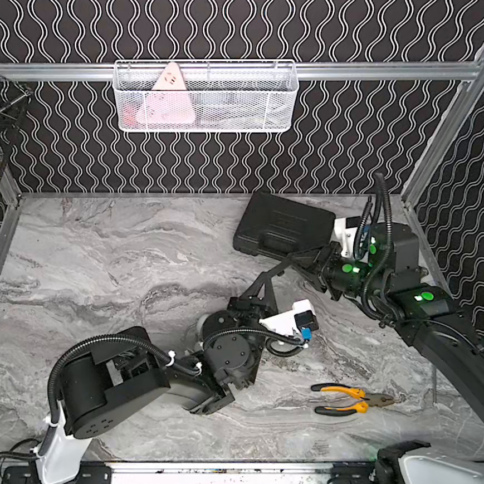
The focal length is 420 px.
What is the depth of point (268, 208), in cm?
113.4
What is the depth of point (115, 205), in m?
1.210
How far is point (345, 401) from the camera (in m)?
0.862
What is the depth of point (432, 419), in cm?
84.5
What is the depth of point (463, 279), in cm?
102.6
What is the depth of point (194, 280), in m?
1.054
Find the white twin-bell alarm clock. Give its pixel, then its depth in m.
(230, 355), 0.635 m
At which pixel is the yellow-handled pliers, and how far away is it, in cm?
(365, 399), 85.8 cm
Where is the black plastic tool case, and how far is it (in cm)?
(270, 226), 109.0 cm
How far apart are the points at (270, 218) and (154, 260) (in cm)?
33.0
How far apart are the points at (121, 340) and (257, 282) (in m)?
0.359
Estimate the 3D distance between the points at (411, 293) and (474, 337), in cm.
9.1
